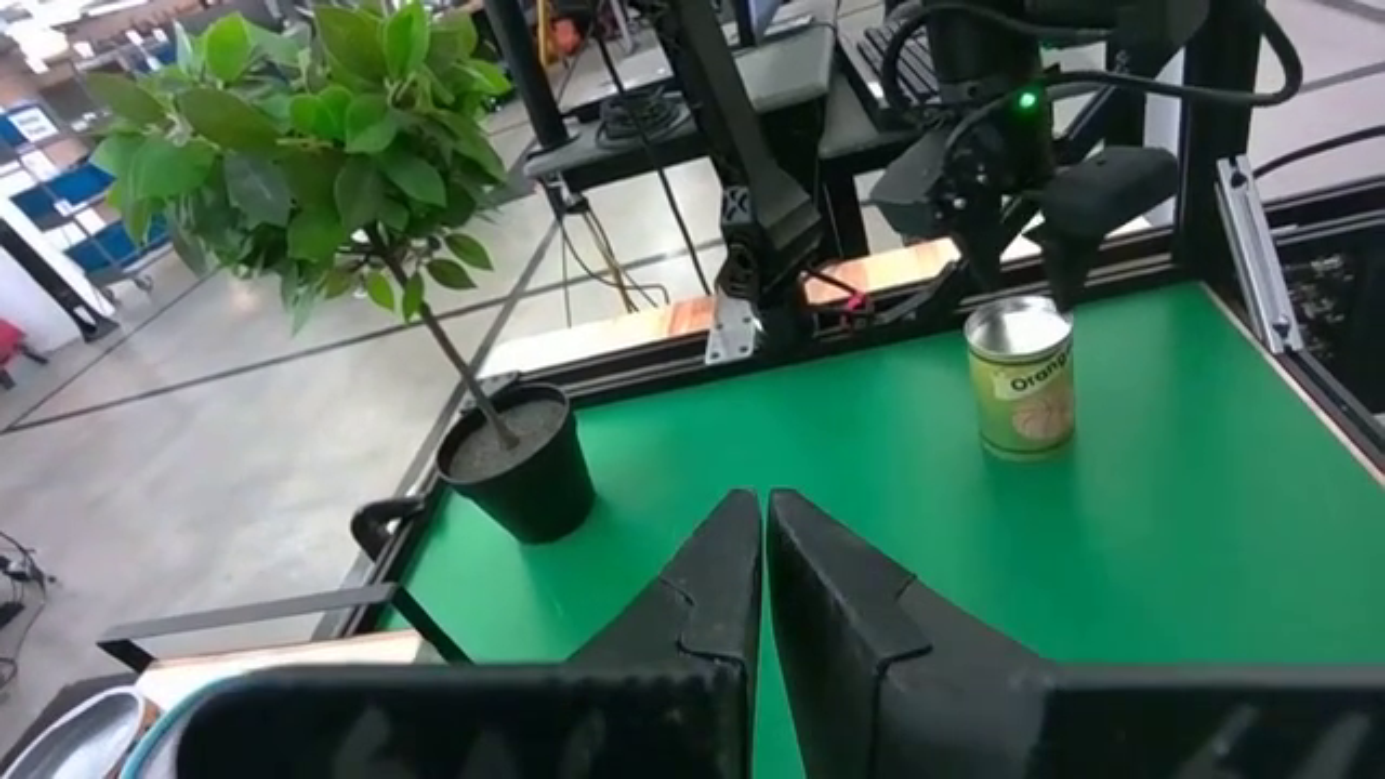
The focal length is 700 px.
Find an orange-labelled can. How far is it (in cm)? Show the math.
Location: (1018, 377)
Edges: (1017, 297), (1022, 455)
Apparent size = √((1022 - 1017)² + (455 - 297)²) = 158 px
Physical size ≈ 11.5 cm
Distance = focal length × physical size / apparent size = 700 × 11.5 / 158 = 50.9 cm
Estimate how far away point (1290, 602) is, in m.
0.389
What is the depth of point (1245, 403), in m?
0.504
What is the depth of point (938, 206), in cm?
39.9
